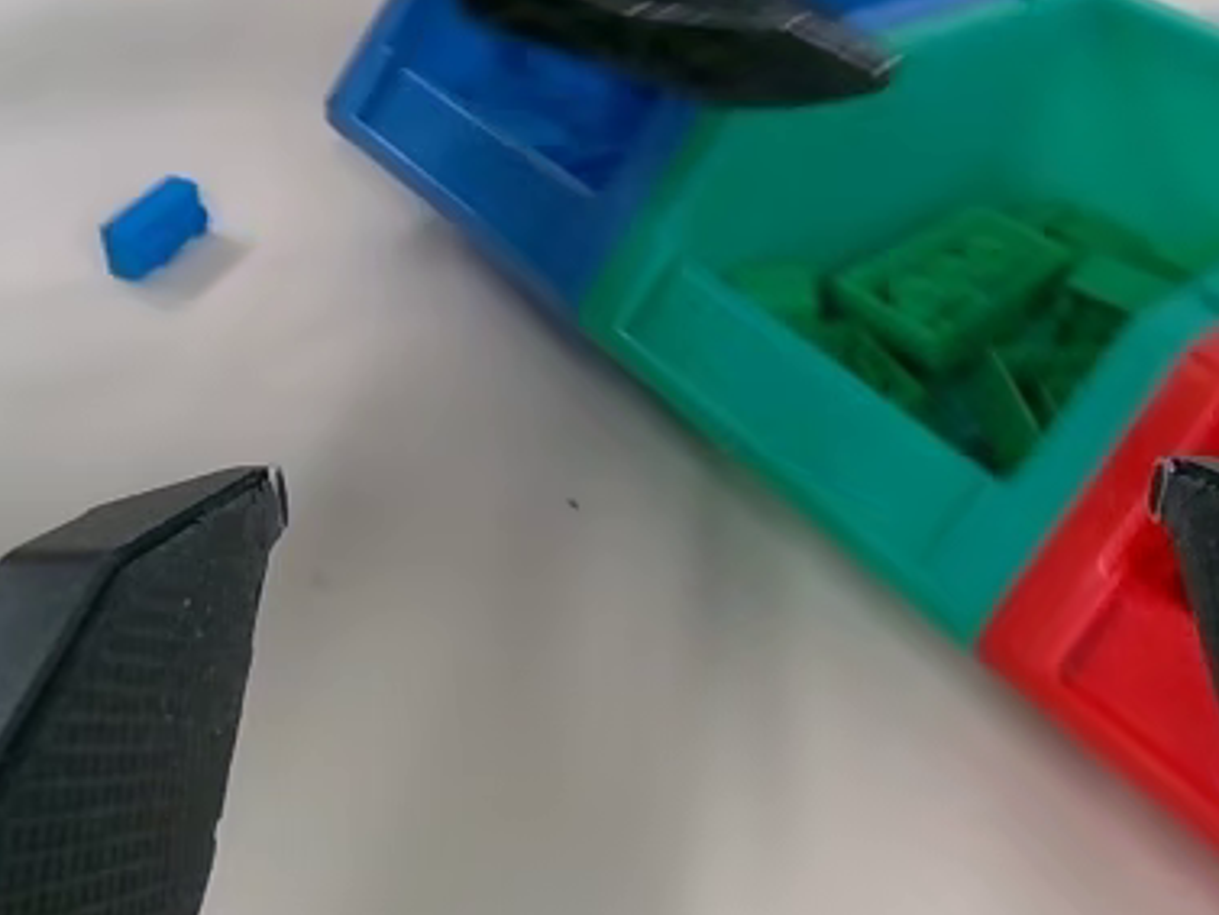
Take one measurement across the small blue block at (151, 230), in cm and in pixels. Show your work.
Physical size ≈ 3.3 cm
Endpoints: (107, 265), (199, 194)
Apparent size = sqrt((199 - 107)^2 + (265 - 194)^2) = 116 px
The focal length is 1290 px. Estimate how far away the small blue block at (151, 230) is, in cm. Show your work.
Distance from the camera = focal length * physical size / apparent size = 1290 * 3.3 / 116 = 36.7 cm
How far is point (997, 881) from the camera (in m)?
0.221
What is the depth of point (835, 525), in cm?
25.5
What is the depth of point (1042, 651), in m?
0.220
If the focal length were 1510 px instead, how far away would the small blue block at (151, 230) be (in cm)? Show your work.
Distance from the camera = focal length * physical size / apparent size = 1510 * 3.3 / 116 = 43.0 cm
